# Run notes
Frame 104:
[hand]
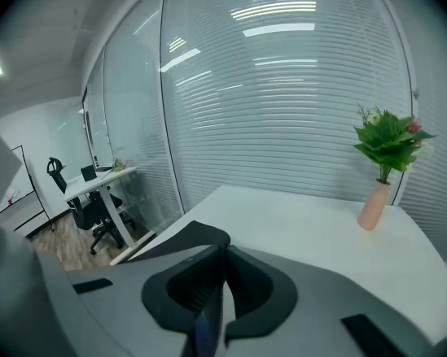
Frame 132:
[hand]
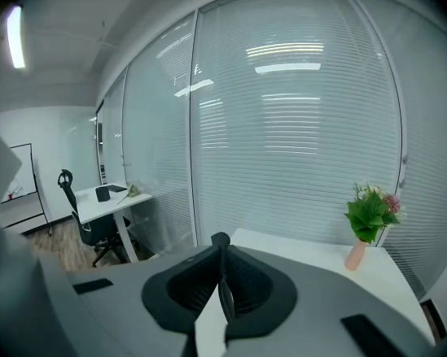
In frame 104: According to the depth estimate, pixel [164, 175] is 799 millimeters from the camera.
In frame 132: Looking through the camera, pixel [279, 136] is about 514 millimeters away.
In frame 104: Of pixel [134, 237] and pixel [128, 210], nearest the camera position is pixel [134, 237].
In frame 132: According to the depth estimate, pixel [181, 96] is 728 millimeters from the camera.
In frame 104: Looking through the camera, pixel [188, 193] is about 750 millimeters away.
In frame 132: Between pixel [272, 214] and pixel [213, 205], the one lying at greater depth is pixel [213, 205].
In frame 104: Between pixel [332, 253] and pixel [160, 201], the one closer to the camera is pixel [332, 253].
